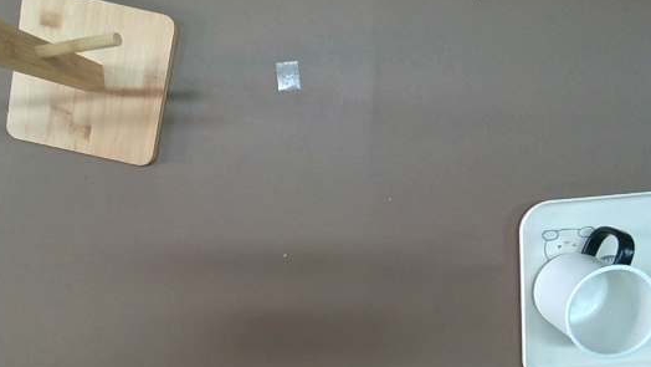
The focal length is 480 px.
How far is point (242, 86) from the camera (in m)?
0.515
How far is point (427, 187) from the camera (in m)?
0.530
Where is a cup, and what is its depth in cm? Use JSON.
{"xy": [605, 305], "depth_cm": 54.5}
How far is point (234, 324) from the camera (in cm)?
55.2
